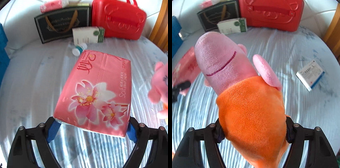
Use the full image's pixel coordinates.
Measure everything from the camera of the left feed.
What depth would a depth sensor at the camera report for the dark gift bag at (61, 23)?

Approx. 29.4 centimeters

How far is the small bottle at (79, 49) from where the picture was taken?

Approx. 27.4 centimeters

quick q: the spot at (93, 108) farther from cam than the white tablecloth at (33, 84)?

No

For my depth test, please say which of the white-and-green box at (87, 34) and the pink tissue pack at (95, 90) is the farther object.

The white-and-green box

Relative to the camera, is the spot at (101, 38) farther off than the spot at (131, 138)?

Yes

